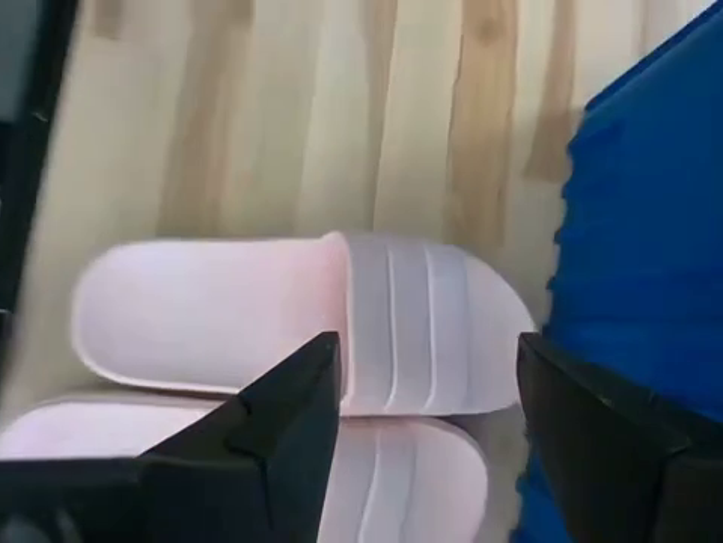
[INFO] depth diff point [154, 320] - point [302, 406]: 19.2 centimeters
[INFO] farther one between point [151, 367] and point [387, 147]: Point [387, 147]
[INFO] farther target (point [198, 509], point [30, 119]): Point [30, 119]
